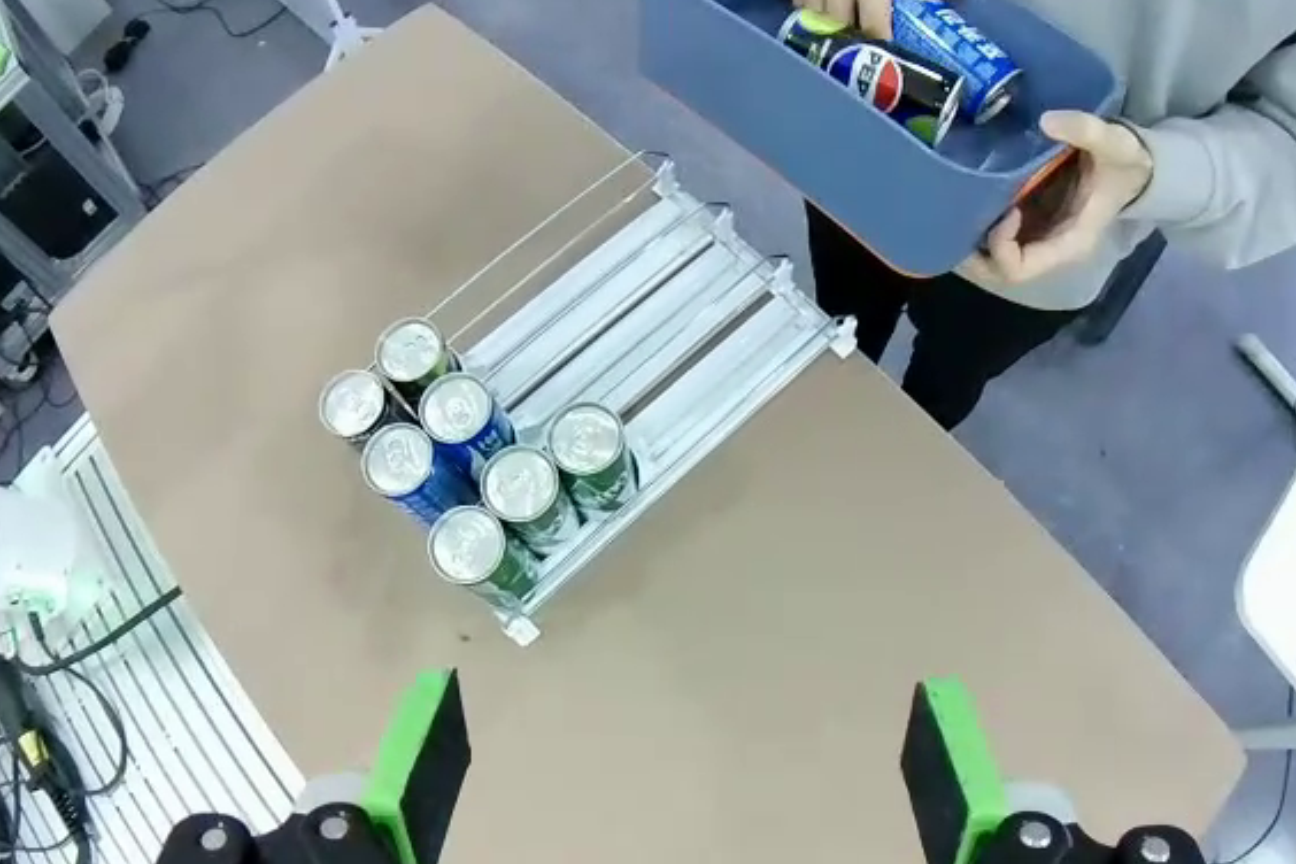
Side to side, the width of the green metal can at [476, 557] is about 4.5 cm.
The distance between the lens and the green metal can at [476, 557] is 51.9 cm.
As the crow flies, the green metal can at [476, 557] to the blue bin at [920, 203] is 34.3 cm.
